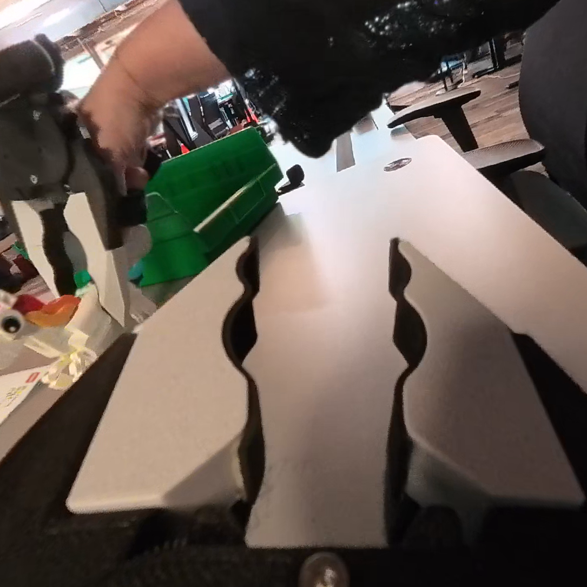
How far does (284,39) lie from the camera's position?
0.882 feet

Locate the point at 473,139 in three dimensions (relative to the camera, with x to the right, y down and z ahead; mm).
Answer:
(488, -412, 1117)

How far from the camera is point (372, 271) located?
1.099ft

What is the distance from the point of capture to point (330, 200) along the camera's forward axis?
525mm

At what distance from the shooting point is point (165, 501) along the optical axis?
0.212 ft

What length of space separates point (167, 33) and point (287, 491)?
293 millimetres

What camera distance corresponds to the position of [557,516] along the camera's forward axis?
0.191 ft

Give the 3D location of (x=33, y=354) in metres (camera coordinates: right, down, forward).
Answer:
(-0.280, 0.066, 0.507)

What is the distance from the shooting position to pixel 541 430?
70 mm

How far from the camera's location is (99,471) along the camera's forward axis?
2.72 inches

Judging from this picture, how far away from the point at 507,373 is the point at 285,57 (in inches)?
10.18

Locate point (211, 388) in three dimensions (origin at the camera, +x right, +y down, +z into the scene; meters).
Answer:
(-0.014, 0.017, 0.082)

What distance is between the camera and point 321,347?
0.282m

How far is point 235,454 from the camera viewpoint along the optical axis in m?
0.070
